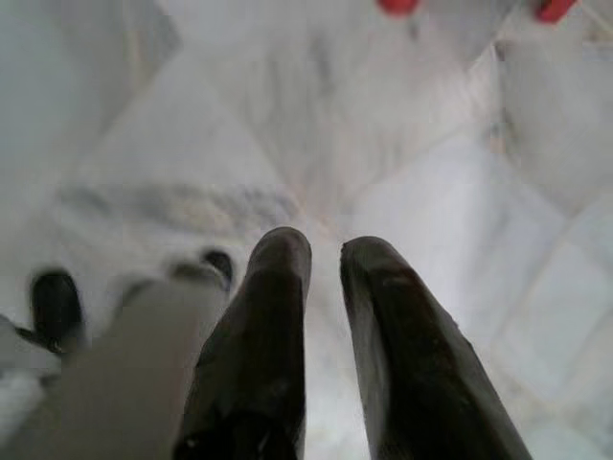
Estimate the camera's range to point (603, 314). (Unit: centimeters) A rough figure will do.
71 centimeters
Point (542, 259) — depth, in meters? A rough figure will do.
0.69 meters
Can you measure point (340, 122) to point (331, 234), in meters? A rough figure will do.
0.19 meters
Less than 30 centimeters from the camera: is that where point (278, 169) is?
no
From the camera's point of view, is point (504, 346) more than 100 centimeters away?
no
